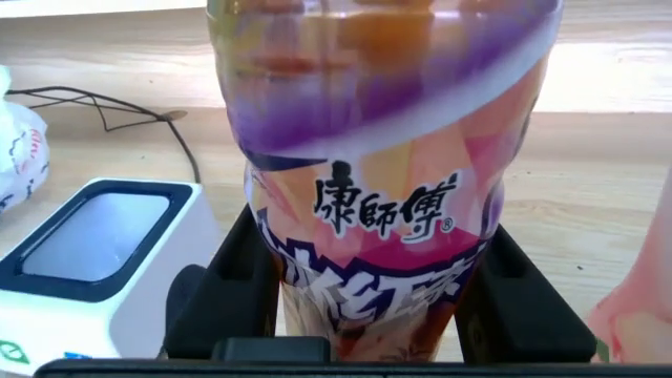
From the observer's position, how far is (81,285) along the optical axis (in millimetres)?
177

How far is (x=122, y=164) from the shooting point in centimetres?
43.3

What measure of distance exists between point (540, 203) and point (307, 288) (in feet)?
0.956

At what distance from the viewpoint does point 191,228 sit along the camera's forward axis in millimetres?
222

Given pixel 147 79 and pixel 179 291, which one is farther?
pixel 147 79

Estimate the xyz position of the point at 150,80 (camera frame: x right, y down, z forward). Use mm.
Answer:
(-311, -189, 588)

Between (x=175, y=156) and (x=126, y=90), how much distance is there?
276mm

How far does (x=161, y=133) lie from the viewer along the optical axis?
19.84 inches

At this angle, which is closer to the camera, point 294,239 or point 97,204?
point 294,239

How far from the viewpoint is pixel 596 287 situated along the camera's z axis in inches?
9.07

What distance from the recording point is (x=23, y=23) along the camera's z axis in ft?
1.851

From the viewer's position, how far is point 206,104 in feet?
1.909

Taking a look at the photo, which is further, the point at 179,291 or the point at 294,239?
the point at 179,291

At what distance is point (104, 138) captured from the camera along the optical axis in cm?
51.0

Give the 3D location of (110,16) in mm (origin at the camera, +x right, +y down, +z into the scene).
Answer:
(-342, -270, 529)

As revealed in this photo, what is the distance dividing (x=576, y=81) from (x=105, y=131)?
663mm

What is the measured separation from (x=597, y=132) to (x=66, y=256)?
50.5cm

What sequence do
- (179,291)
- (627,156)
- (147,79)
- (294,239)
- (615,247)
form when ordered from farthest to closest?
(147,79)
(627,156)
(615,247)
(179,291)
(294,239)

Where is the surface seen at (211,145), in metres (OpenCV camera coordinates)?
(-0.159, -0.059, 0.452)

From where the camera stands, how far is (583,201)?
0.989 ft

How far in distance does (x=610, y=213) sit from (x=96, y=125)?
676 mm

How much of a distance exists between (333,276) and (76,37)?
703 mm

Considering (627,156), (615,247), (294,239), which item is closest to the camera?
(294,239)
